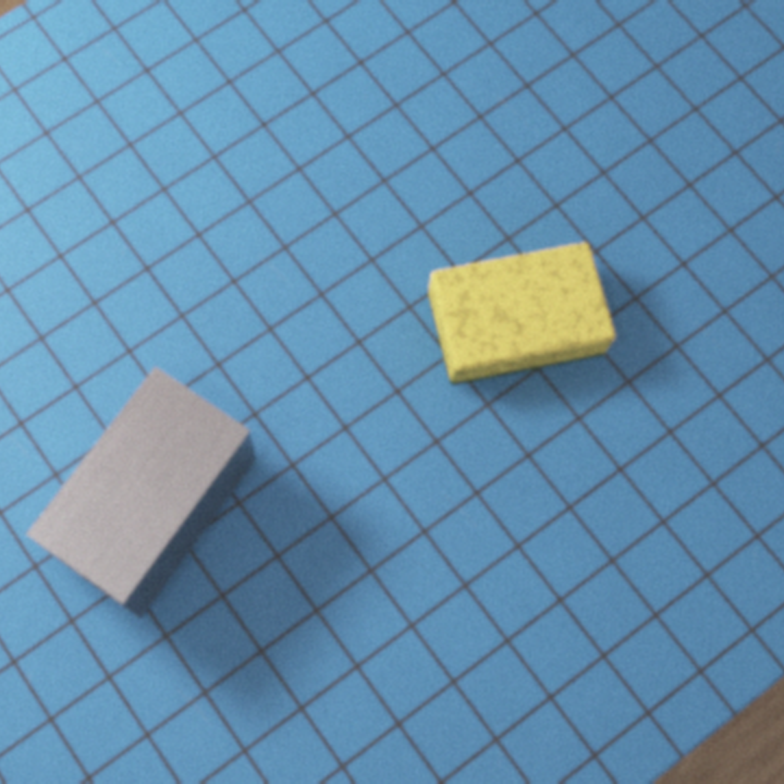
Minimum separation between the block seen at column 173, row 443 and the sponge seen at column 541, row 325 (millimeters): 121
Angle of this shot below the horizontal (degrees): 73
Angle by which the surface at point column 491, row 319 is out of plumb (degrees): 90
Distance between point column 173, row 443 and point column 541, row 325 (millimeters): 218
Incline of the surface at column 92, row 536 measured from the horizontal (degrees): 0
